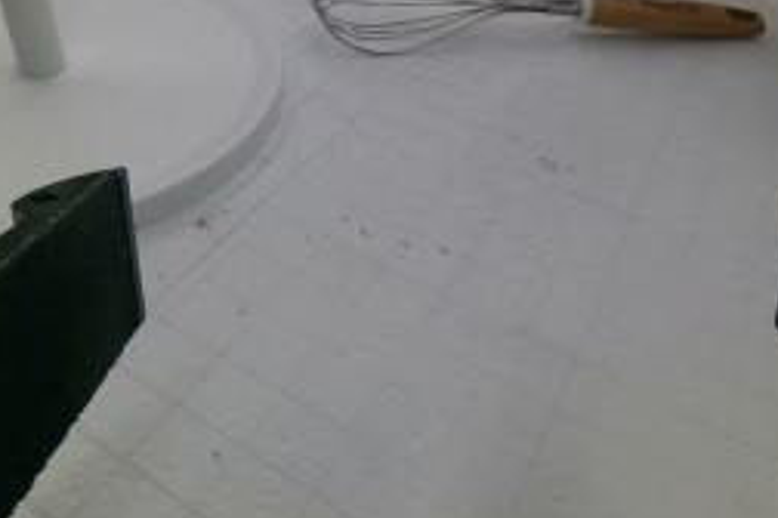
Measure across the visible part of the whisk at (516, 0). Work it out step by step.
Real span ≈ 22.8 cm
Endpoints: (310, 0), (699, 0)
Span in pixels = 699 − 310 = 389 px
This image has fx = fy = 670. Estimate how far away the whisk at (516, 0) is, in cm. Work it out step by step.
Depth = focal length × real span / span in pixels = 670 × 22.8 / 389 = 39.3 cm
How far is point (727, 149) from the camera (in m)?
0.31
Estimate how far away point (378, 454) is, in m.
0.18
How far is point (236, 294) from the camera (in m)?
0.22
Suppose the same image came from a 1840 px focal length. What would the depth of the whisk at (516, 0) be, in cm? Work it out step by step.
Depth = focal length × real span / span in pixels = 1840 × 22.8 / 389 = 107.8 cm
